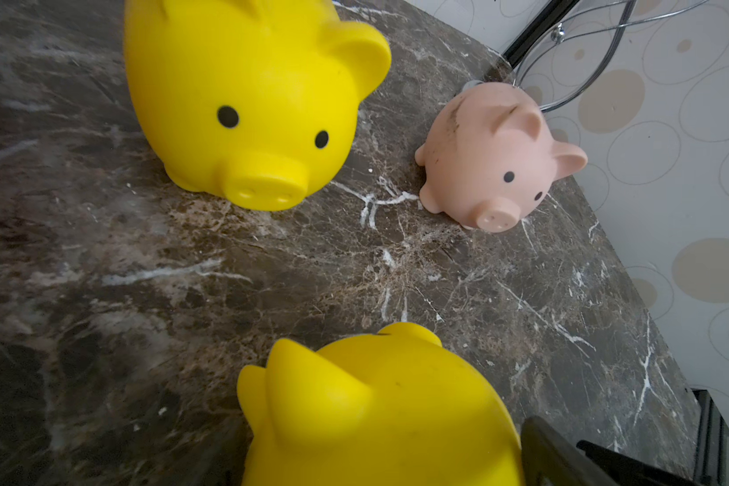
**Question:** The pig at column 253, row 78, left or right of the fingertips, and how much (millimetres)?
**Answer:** Left by 46 mm

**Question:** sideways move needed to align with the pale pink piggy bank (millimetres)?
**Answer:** Right by 80 mm

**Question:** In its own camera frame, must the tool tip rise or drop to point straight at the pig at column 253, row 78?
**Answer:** Up

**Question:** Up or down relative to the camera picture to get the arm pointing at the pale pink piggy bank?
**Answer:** Up

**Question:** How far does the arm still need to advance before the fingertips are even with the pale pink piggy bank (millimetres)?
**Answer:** 162 mm

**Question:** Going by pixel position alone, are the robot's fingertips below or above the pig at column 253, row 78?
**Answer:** Below

